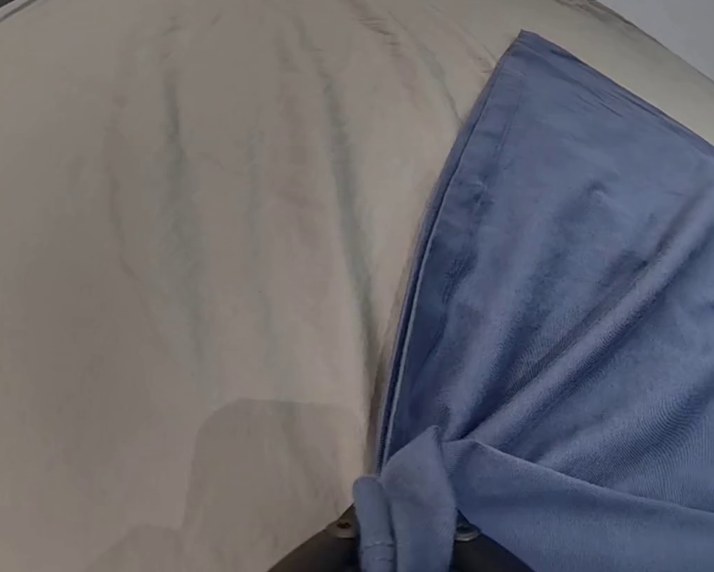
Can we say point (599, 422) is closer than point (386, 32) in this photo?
Yes

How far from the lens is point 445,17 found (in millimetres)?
352

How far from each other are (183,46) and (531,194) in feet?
0.830

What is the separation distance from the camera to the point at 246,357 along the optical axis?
0.391 feet

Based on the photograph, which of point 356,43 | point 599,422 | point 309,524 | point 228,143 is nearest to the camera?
point 309,524

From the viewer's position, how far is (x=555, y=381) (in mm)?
125

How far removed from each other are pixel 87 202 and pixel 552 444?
0.205 metres

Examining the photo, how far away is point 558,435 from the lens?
0.117m

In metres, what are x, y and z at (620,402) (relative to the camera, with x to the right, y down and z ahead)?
(0.099, 0.043, 0.124)

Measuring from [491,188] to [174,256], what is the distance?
0.144 meters

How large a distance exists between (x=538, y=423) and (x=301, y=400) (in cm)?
7.9

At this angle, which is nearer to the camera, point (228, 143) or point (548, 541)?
point (548, 541)

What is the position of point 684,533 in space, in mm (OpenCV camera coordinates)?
(118, 89, 92)

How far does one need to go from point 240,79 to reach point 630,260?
0.238 metres

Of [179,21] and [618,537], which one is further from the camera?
[179,21]

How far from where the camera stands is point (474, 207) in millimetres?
174

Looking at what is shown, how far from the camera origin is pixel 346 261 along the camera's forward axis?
0.145m

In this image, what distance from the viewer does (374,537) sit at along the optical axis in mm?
75

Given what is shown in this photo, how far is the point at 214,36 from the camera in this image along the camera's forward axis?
254 millimetres

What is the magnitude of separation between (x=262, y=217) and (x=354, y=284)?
4.6 centimetres

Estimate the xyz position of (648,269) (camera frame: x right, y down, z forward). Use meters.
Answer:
(0.145, -0.012, 0.165)

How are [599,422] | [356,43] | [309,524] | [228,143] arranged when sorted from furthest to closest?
[356,43]
[228,143]
[599,422]
[309,524]

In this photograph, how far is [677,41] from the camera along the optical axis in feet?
2.663
